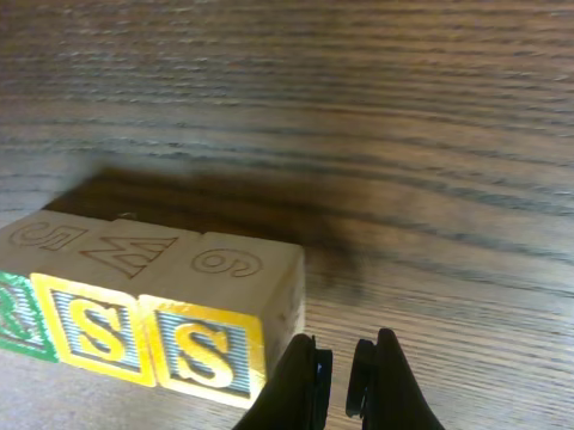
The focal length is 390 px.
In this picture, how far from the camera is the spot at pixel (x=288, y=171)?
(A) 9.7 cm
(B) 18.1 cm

A

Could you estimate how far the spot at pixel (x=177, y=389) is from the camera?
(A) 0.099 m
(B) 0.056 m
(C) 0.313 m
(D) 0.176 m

A

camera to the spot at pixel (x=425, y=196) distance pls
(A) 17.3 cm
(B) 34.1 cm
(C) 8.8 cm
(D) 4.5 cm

C

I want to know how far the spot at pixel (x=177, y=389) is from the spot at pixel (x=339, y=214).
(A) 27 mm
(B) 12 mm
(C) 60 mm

C

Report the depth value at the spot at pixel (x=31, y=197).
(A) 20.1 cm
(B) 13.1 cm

B

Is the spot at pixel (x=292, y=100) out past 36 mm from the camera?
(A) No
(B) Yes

B

